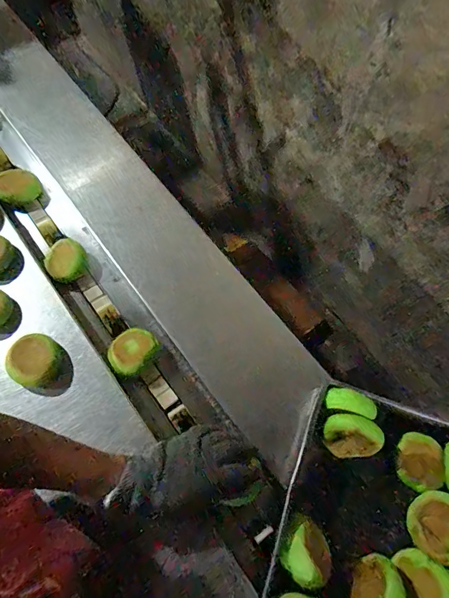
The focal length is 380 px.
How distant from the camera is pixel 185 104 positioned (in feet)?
5.27

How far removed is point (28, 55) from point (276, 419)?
899 millimetres

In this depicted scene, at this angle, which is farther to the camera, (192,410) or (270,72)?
(270,72)

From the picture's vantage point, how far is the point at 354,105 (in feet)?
3.13

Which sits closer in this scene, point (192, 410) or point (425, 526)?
point (425, 526)

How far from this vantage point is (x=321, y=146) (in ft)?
3.67

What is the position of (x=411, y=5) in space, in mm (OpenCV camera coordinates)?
(354, -554, 714)

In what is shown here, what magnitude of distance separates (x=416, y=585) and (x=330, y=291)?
1.02 m

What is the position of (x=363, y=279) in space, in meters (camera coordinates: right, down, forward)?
(0.458, -0.063, 1.248)

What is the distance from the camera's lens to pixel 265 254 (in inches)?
62.14

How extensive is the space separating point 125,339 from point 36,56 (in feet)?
2.15

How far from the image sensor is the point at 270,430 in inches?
23.46

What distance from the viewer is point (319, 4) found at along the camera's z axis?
0.90 metres

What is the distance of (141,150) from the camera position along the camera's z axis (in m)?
1.83

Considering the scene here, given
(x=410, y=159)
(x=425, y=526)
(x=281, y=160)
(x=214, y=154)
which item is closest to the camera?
(x=425, y=526)

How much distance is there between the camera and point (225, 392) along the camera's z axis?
618 mm

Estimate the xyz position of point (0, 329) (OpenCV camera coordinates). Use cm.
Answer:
(-35.3, 4.8, 59.5)

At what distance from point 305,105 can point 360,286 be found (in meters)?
0.59

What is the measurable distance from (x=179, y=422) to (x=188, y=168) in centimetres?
134.4

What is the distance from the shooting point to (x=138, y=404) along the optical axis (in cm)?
60.4

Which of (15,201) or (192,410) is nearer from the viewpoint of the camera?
(192,410)

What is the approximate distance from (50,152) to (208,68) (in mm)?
796

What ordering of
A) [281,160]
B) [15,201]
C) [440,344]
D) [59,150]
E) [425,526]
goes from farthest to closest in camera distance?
1. [281,160]
2. [440,344]
3. [59,150]
4. [15,201]
5. [425,526]
